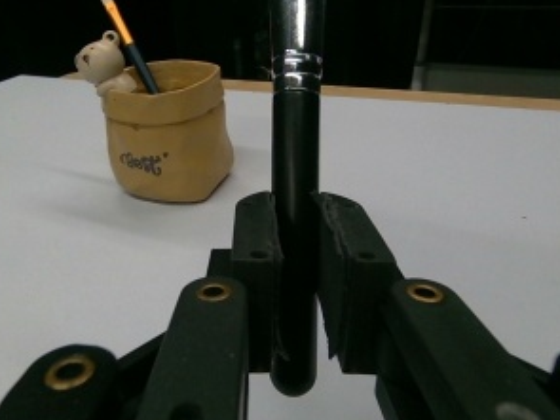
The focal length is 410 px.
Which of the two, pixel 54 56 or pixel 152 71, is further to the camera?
pixel 54 56

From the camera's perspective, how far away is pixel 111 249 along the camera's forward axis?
238mm

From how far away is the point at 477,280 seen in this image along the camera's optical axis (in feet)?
0.65

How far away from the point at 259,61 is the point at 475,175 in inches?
72.18

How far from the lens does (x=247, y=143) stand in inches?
13.73

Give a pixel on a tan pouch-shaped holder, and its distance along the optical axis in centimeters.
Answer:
[168,135], 24.3 centimeters

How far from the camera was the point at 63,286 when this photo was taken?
8.42 inches

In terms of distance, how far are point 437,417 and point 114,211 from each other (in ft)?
0.84

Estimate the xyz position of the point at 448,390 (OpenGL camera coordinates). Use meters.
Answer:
(0.020, -0.022, -0.050)

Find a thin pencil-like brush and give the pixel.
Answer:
(126, 37)

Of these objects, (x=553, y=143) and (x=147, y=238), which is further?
(x=553, y=143)

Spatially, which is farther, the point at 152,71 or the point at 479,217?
the point at 152,71

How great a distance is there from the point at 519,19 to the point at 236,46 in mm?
1019

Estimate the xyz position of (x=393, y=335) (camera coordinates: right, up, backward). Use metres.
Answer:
(0.018, -0.020, -0.067)

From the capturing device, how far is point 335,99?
0.42 metres

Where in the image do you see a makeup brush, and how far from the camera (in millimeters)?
(295,156), 88 millimeters

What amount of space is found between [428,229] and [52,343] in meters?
0.20

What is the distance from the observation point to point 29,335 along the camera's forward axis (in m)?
0.19

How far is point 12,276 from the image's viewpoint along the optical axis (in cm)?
22.3

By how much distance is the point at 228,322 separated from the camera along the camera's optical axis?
61 millimetres
